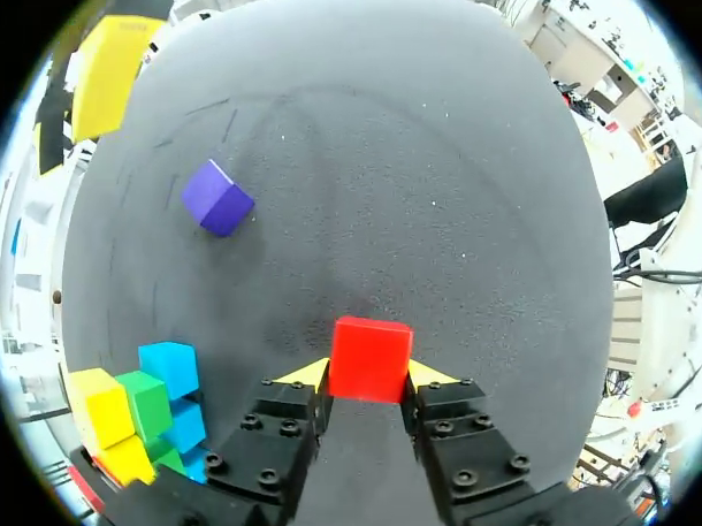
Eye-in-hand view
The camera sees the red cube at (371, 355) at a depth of 86 millimetres.
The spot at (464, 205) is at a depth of 137 millimetres.
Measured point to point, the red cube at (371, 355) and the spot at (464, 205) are 107 millimetres apart.
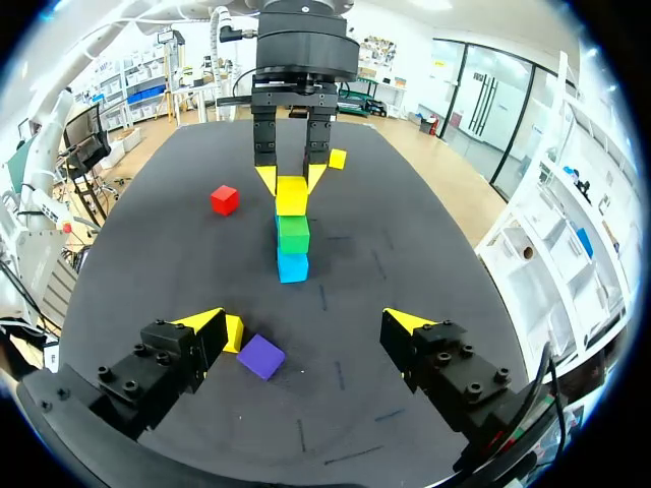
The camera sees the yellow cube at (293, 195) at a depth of 216 millimetres.
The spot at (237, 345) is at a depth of 170 millimetres.
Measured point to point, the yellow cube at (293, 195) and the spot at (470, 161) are 4098 millimetres apart.
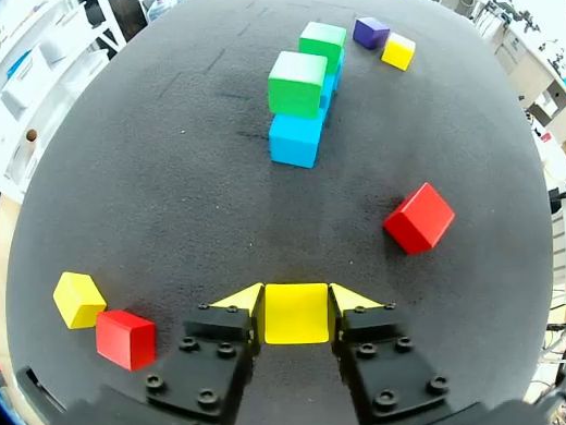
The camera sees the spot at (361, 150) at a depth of 161 millimetres.
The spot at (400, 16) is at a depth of 254 millimetres.
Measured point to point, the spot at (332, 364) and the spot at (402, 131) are 186 millimetres apart.
